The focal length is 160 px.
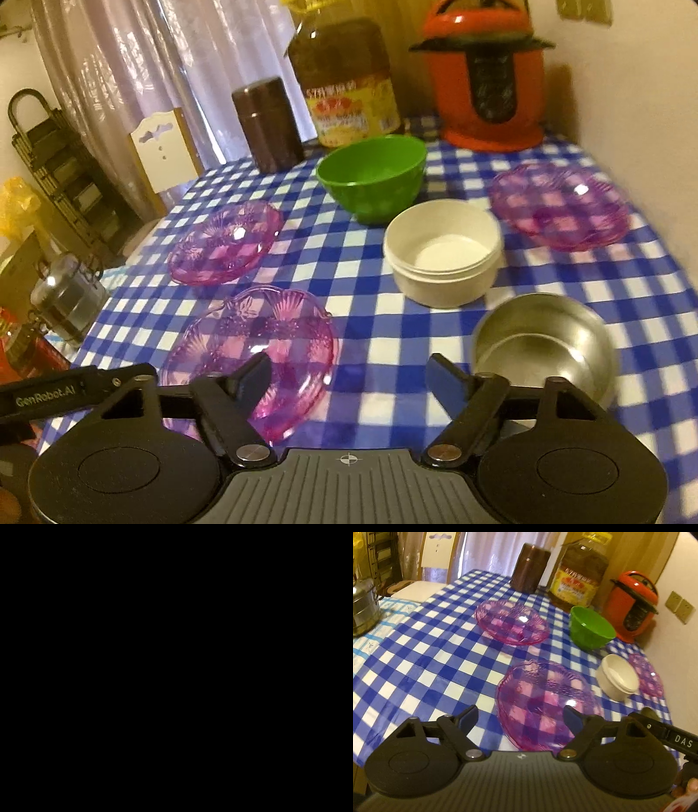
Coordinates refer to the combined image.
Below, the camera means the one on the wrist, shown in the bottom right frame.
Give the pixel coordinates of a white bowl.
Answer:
(619, 676)

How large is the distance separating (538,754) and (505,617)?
1.303ft

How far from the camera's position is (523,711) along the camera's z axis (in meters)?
0.255

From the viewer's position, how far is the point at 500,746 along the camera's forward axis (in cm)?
20.6

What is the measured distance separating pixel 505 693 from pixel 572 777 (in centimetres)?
22.0

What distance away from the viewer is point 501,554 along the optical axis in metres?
1.230

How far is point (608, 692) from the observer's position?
32.6 centimetres

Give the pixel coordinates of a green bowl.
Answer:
[591,629]

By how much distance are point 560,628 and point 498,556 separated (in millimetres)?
1266

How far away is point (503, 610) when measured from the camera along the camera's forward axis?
1.421 feet

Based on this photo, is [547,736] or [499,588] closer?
[547,736]

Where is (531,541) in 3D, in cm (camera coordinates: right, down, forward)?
(8.7, -112.8, 109.9)

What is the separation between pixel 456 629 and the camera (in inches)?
13.09

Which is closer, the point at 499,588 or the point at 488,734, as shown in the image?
the point at 488,734

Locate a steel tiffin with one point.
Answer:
(364, 605)

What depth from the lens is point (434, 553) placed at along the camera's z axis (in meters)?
0.962

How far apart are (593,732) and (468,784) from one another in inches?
2.64

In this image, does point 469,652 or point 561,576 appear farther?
point 561,576

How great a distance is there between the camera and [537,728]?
9.55 inches

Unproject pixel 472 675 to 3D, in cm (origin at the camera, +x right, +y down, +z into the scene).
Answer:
(-8.5, 1.3, 27.1)
